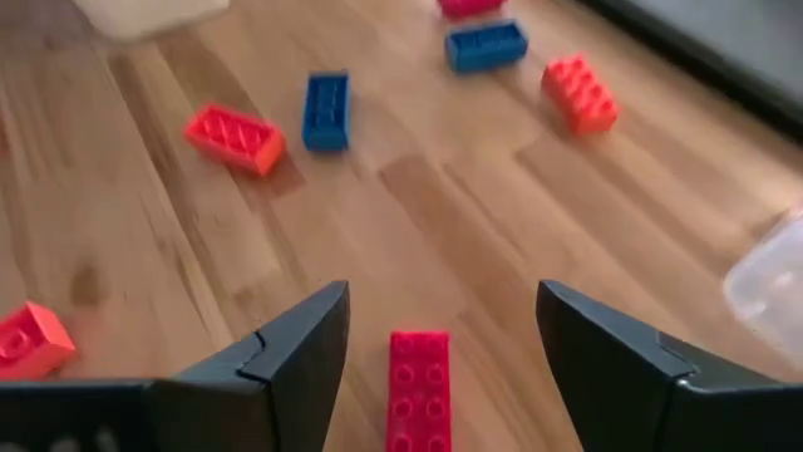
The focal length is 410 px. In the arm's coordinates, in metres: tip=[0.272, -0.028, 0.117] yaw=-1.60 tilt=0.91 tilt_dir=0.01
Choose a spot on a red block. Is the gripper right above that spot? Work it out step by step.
Red block: at (420, 384)
Where the gripper would land: (442, 376)
Offset right in the image: about -0.011 m
Offset up in the image: about -0.003 m
Image right, in the arm's axes = (cos(yaw), sin(yaw)) = (cos(-1.60), sin(-1.60)) = (-0.029, -1.000)
Image up, in the arm's axes = (-sin(yaw), cos(yaw)) = (1.000, -0.029)
Move = offset right * image right + offset up * image up = -0.011 * (-0.029, -1.000) + (-0.003) * (1.000, -0.029) = (-0.003, 0.011) m
New position = tip + move = (0.272, -0.028) + (-0.003, 0.011) = (0.269, -0.017) m
Distance to move = sqrt((-0.003)^2 + 0.011^2) = 0.011 m
Lined up (within 0.02 m)? 0.011 < 0.02, so yes
